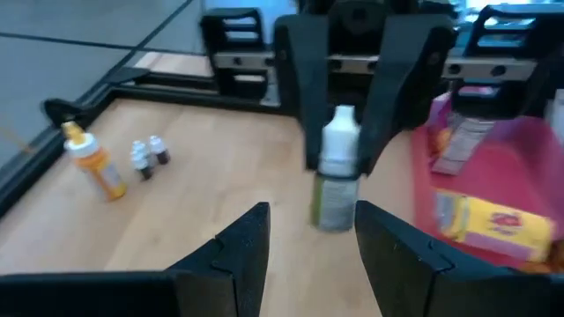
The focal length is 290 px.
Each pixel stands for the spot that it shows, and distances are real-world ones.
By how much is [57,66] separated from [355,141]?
2.786m

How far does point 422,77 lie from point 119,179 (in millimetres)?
371

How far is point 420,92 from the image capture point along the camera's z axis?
14.0cm

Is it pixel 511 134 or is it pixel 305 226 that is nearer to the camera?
pixel 305 226

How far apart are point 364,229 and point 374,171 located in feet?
1.146

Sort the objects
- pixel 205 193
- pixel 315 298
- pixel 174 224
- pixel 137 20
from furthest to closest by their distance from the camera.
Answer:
pixel 137 20
pixel 205 193
pixel 174 224
pixel 315 298

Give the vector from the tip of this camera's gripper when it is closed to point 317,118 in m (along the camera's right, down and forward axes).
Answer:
(0.003, -0.036, 0.001)

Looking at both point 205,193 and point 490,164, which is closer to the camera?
point 205,193

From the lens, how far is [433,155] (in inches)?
16.43

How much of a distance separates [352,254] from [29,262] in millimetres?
367

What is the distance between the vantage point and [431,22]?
0.122m

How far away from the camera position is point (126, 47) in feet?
7.775

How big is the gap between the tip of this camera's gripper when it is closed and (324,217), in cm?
0.7

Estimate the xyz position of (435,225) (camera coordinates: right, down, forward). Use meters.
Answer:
(0.155, 0.066, 0.290)

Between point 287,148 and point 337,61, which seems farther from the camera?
point 287,148

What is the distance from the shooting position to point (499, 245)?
24.0 cm

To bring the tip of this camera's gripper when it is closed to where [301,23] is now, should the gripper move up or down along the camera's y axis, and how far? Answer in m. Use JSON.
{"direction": "up", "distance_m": 0.085}

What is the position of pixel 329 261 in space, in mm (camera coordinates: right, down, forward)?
(52, 116, 330)

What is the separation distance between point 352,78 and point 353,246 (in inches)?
9.30

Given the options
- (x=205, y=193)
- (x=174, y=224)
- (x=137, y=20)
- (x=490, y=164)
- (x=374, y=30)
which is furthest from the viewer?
(x=137, y=20)

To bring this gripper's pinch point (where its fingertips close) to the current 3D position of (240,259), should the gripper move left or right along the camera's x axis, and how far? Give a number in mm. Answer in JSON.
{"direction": "left", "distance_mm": 20}

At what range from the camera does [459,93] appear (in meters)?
0.164

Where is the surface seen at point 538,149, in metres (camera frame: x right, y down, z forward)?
(0.381, -0.018, 0.424)

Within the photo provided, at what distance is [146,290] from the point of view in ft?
0.117

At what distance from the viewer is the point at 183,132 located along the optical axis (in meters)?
0.473

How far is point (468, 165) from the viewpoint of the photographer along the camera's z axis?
440mm

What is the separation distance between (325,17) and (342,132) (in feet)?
0.216
